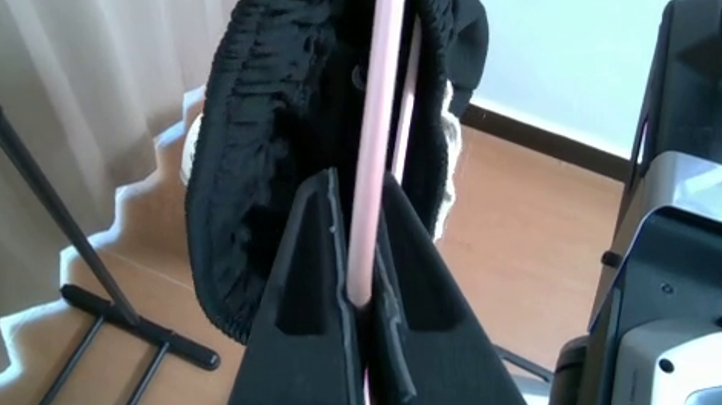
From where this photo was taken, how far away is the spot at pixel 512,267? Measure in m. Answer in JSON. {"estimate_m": 1.29}
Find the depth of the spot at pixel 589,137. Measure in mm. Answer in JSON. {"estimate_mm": 1405}
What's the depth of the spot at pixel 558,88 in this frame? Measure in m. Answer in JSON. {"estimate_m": 1.32}
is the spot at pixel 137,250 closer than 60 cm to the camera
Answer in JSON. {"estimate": false}
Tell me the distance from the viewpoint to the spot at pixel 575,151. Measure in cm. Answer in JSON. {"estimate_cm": 143}
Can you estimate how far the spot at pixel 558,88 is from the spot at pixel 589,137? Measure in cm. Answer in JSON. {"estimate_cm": 18}
